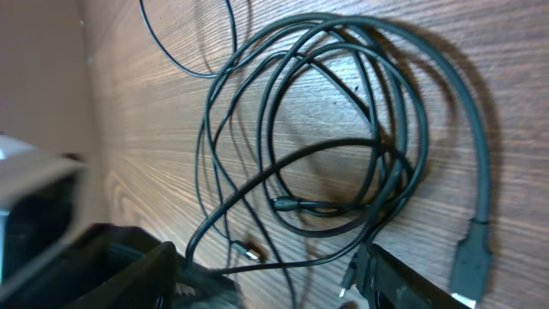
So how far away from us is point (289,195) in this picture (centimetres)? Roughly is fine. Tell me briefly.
Point (289,195) is at a depth of 20 cm.
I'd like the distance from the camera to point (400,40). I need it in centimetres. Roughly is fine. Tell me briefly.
Point (400,40) sits 13 cm from the camera.
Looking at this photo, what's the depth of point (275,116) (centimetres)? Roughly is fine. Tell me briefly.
From the viewpoint of this photo, point (275,116) is 20 cm away.
